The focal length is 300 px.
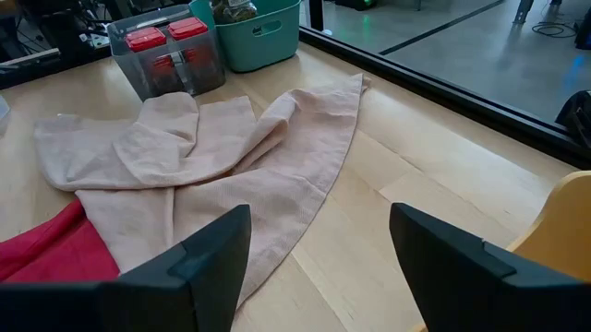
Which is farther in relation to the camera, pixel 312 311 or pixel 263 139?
pixel 263 139

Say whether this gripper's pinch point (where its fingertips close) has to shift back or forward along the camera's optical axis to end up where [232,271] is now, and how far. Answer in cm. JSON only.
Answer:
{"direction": "back", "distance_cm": 2.7}

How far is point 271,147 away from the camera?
322 millimetres

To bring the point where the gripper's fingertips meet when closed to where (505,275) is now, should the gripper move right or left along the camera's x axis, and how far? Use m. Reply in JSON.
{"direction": "right", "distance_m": 0.031}

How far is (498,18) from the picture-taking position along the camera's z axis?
9.234 ft

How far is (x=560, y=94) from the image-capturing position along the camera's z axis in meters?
1.844

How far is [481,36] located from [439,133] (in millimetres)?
2930

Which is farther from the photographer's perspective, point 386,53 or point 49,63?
point 386,53

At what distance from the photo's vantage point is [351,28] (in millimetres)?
3111

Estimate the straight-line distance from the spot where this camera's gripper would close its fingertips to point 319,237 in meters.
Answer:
0.141

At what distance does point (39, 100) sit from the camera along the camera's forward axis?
1.692ft

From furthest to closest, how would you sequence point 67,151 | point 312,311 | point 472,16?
point 472,16 → point 67,151 → point 312,311

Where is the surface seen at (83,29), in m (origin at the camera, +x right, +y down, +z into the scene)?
(-0.425, -0.277, 0.602)

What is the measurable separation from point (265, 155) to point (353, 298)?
16.6cm

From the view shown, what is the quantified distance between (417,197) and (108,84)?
53.5 cm

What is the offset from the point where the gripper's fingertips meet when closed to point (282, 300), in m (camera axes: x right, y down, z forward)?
(-0.019, 0.076, 0.103)

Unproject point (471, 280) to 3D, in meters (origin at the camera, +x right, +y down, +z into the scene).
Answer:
(0.039, 0.025, 0.066)

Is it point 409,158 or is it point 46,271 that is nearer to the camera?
point 46,271

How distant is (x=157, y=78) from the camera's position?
421 millimetres

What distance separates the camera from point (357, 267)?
22.2 cm

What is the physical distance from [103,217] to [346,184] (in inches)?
8.64

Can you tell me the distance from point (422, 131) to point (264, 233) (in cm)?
20.2

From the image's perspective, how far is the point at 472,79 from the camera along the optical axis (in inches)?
82.84

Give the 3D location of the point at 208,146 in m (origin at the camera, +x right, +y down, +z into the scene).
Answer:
(-0.099, -0.023, 0.347)

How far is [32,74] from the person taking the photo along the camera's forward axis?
1.942 feet

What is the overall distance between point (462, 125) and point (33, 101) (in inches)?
25.89

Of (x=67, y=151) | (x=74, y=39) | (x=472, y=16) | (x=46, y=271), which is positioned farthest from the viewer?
(x=472, y=16)
